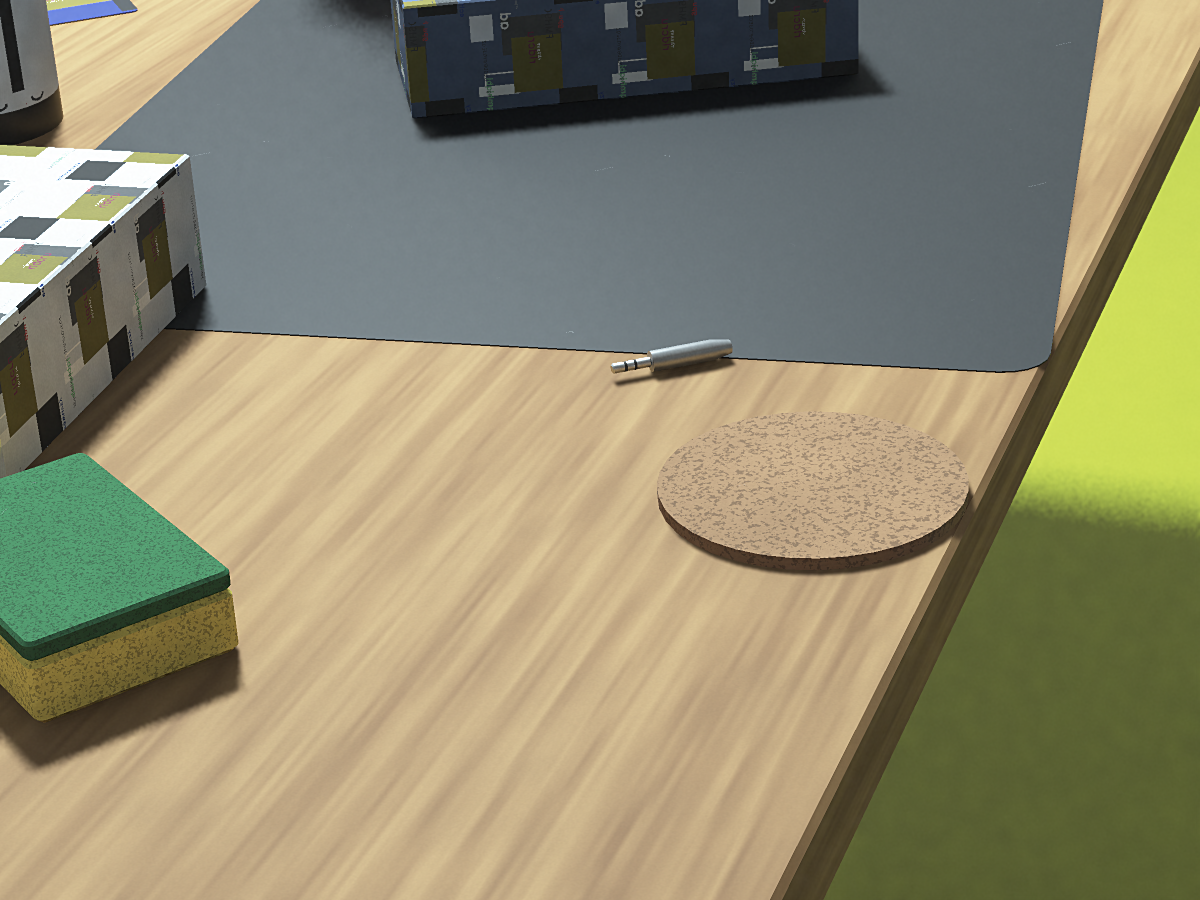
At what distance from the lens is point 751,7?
43.11 inches

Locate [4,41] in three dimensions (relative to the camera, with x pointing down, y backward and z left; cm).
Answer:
(-17.4, -107.0, 25.4)

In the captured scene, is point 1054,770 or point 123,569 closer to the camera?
point 123,569

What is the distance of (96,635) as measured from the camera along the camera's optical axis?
676 millimetres

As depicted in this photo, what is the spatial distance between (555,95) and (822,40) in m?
0.121

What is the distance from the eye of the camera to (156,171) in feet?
2.952

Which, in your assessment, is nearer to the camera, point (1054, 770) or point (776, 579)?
point (776, 579)

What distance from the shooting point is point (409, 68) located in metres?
1.082

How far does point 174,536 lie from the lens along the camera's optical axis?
0.714m

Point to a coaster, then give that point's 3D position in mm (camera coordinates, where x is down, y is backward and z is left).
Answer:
(813, 490), at (12, -767, -65)

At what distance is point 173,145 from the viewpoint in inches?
42.43

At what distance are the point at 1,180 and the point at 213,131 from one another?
0.202 meters

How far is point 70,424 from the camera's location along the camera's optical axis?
33.13 inches

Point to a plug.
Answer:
[677,356]

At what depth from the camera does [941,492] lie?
2.500ft

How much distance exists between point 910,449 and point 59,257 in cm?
28.8

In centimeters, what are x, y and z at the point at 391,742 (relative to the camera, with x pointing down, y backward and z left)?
(7.7, -66.3, 5.5)

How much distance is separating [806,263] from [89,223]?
0.860 ft

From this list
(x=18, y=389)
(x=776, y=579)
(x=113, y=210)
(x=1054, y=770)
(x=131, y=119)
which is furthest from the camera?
(x=1054, y=770)
